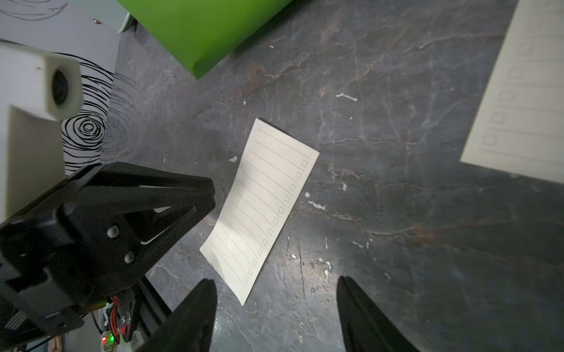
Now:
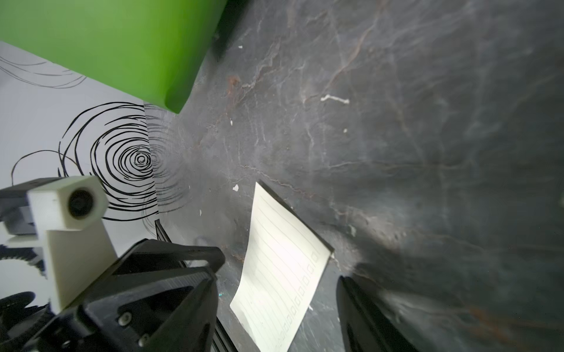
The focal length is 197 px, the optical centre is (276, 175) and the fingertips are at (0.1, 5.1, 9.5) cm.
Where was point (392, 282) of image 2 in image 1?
[367, 219]
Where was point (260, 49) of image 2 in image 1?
[291, 53]
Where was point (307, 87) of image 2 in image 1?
[326, 86]
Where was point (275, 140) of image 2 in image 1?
[290, 120]
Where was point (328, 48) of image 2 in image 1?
[348, 64]
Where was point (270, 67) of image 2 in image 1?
[298, 67]
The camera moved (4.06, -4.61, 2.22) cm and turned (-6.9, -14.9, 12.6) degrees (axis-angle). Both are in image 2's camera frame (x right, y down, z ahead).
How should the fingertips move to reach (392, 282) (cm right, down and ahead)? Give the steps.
In image 1: (367, 219)
Lens distortion: small
With the camera's turn undone = (367, 219) rotated by (6.9, 14.9, -12.6) degrees = (444, 170)
Parallax in y = 170 − 282 = -112 px
Pixels from centre = 170 − 175 = -5 px
Depth = (focal length × move down − pixels from centre × move ahead) ÷ parallax = (197 × (-4.61) − (-5) × 2.22) ÷ (-112) = (-908.17 − (-11.1)) ÷ (-112) = -897.07 ÷ (-112) = 8.0 cm
Right of the camera ≈ 4.7 cm
Down from the camera ≈ 4.1 cm
Offset = (right, down, depth) − fingertips = (4.7, 4.1, 8.0) − (0.1, 5.1, 9.5) = (4.6, -1.0, -1.5) cm
If I closed now, would that point be between the fingertips? maybe
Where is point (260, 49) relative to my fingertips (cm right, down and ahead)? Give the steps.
In image 1: (291, 53)
Lens distortion: small
With the camera's turn undone = (291, 53) rotated by (6.9, 14.9, -12.6) degrees = (314, 5)
Parallax in x = 314 − 260 = 54 px
Pixels from centre = 314 − 276 = 38 px
Depth = (focal length × move right − pixels from centre × move ahead) ÷ parallax = (197 × 4.06 − 38 × 2.22) ÷ 54 = (799.82 − 84.36) ÷ 54 = 715.46 ÷ 54 = 13.2 cm
Right of the camera ≈ -1.1 cm
Down from the camera ≈ -7.8 cm
Offset = (right, down, depth) − fingertips = (-1.1, -7.8, 13.2) − (0.1, 5.1, 9.5) = (-1.2, -12.9, 3.7) cm
If I closed now, would that point be between the fingertips? no
